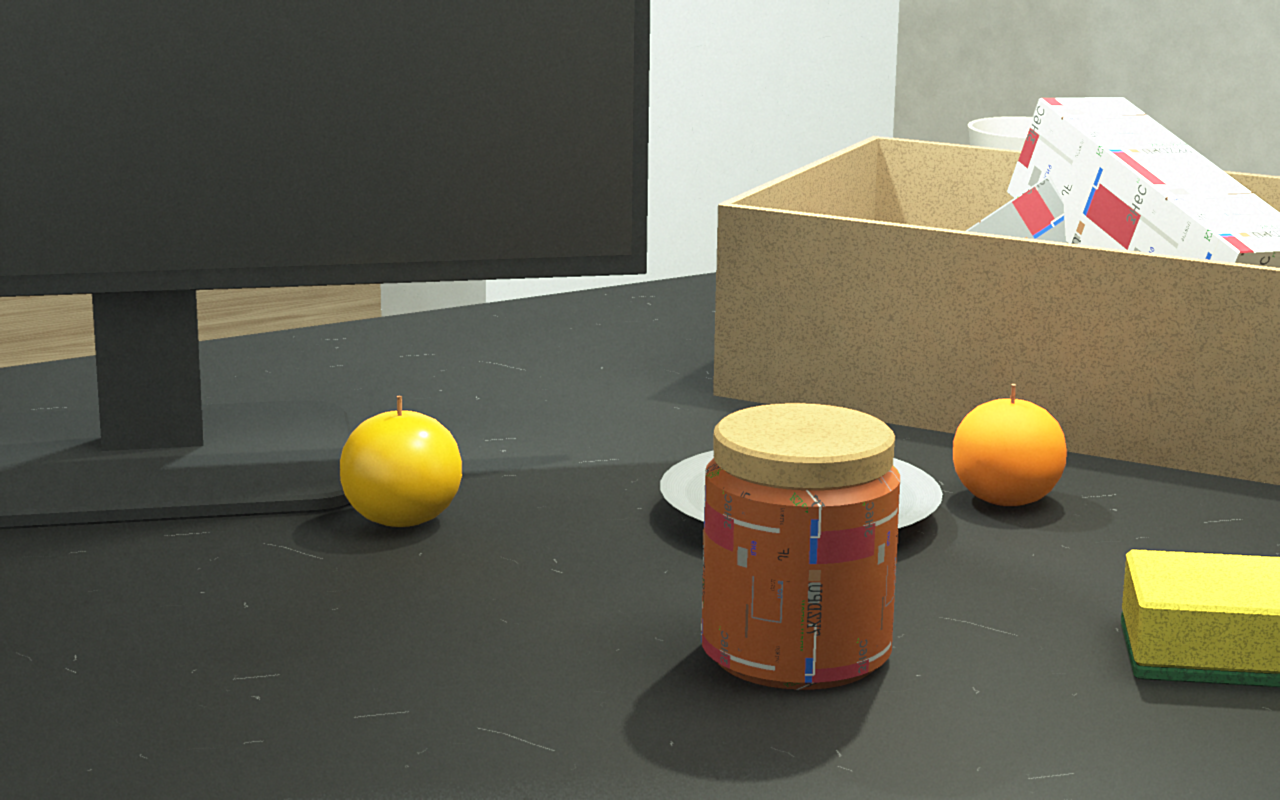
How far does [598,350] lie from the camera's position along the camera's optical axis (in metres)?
1.443

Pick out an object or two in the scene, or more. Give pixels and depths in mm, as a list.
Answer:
- box (1141, 186): 1286 mm

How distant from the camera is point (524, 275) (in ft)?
3.973

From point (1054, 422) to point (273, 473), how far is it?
416 millimetres

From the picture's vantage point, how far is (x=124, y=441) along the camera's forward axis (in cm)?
120.5

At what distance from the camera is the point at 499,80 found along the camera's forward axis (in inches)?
46.29

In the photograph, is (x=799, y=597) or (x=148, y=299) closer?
(x=799, y=597)

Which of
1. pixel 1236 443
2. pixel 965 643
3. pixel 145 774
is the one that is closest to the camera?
pixel 145 774

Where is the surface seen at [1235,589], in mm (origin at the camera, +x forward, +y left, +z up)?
(963, -262, -83)

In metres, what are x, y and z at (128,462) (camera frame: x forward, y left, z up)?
(1.187, 0.277, -0.034)

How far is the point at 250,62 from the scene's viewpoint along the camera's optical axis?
1148mm

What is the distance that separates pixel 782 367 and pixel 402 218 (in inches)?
10.50

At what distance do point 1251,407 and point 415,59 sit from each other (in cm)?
49.2

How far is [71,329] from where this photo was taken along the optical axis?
4.202 metres

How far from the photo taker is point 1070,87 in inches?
172.55

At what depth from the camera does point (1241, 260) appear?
4.031 feet

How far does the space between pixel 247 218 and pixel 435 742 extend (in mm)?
389

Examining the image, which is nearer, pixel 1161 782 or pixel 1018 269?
pixel 1161 782
